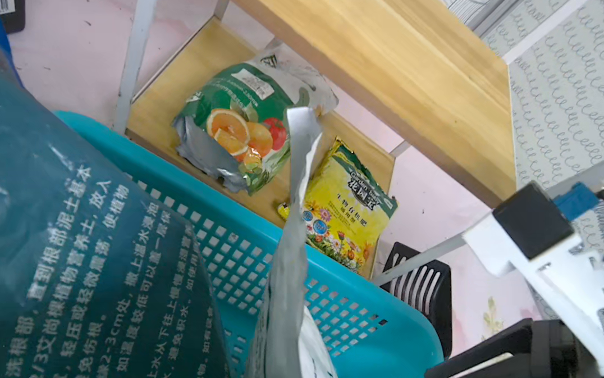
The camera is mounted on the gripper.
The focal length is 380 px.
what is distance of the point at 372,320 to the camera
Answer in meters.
0.328
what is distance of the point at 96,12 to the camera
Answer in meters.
0.435
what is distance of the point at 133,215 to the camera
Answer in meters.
0.152
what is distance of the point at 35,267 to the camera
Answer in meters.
0.121
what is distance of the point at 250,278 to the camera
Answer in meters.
0.317
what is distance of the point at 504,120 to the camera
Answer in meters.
0.335
